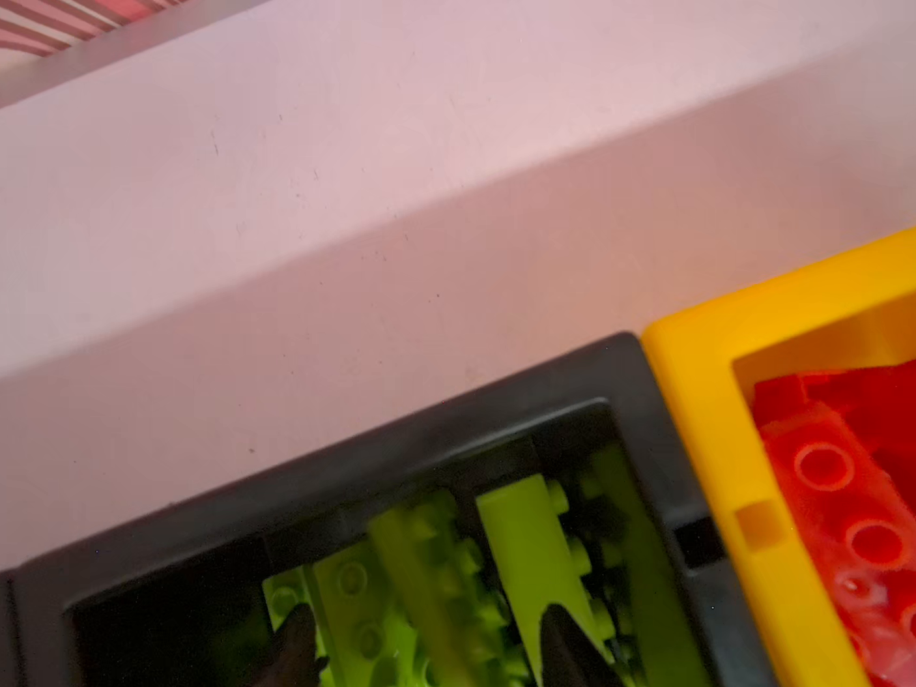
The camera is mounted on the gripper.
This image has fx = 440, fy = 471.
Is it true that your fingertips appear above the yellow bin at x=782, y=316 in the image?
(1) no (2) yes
(1)
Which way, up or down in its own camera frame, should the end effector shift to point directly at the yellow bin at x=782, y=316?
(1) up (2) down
(1)
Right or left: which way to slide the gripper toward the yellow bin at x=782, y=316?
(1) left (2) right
(2)
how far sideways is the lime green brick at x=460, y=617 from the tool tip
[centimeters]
right by 1.0 centimetres
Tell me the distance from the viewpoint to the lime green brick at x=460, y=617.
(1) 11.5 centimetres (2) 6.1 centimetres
(1)
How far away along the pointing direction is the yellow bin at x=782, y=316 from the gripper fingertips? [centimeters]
1.0 centimetres
